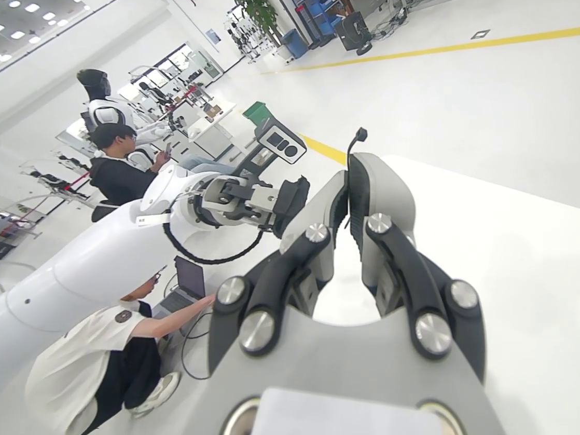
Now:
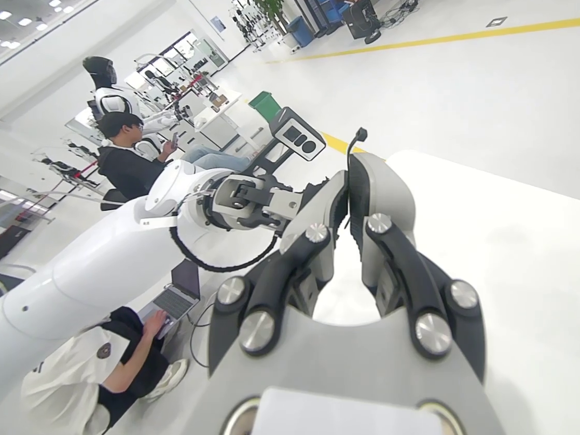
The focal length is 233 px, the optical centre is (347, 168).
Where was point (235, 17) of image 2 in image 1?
[230, 30]
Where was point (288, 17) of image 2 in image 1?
[282, 30]
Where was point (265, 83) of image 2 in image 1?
[259, 94]
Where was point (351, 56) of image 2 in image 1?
[344, 67]
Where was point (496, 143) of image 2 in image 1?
[482, 148]
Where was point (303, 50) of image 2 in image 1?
[297, 61]
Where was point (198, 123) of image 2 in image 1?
[192, 133]
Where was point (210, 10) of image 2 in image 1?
[205, 23]
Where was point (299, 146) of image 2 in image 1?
[282, 150]
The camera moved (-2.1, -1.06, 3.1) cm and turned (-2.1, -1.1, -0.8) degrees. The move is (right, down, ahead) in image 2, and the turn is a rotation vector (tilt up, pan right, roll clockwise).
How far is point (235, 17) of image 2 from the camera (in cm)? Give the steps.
In image 1: (230, 30)
Lens distortion: small
Without the rotation = (230, 30) rotated by (2.1, 1.1, 0.8) degrees = (235, 18)
Parallax in y = 18 - 17 = 1 px, too small to triangulate
Estimated depth ~ 524.5 cm
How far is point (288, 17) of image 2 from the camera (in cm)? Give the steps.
In image 1: (282, 30)
Lens distortion: small
Without the rotation = (282, 30) rotated by (2.1, 1.1, 0.8) degrees = (287, 18)
Parallax in x = 287 - 288 = -1 px, too small to triangulate
Estimated depth ~ 479.9 cm
